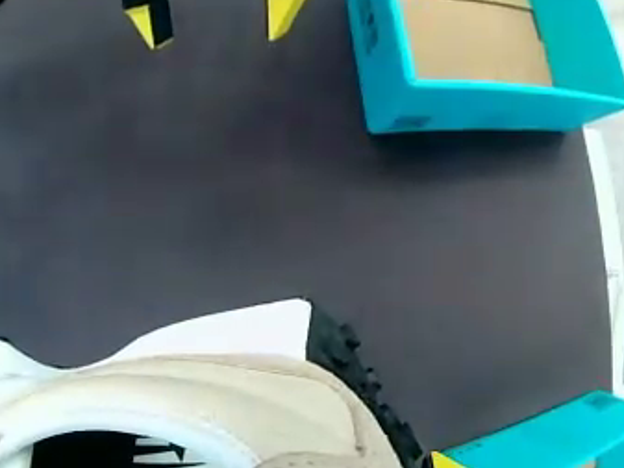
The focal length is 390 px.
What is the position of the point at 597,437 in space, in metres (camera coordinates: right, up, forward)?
(0.336, -0.236, 0.326)

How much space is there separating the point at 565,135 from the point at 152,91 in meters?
0.56

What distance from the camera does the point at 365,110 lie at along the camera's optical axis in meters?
0.44

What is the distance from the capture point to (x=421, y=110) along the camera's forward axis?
14.64 inches

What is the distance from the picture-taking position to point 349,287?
0.43 m

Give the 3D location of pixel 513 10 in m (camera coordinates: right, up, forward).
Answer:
(0.277, 0.368, 0.476)

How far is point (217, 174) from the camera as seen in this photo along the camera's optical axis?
432mm

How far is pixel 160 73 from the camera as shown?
437 mm

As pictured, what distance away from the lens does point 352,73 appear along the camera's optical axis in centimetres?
45.3

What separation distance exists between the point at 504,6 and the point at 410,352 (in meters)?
0.53

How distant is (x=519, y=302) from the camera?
0.45m

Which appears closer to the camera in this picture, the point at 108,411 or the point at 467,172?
the point at 108,411

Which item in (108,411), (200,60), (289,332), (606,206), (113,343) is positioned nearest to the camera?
(108,411)

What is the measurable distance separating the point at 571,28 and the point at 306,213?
447 mm

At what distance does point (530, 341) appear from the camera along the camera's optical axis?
443 mm

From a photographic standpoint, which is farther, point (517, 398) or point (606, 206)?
point (606, 206)

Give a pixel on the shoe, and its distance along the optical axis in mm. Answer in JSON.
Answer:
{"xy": [152, 413], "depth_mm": 70}

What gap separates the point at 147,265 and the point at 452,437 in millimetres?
432
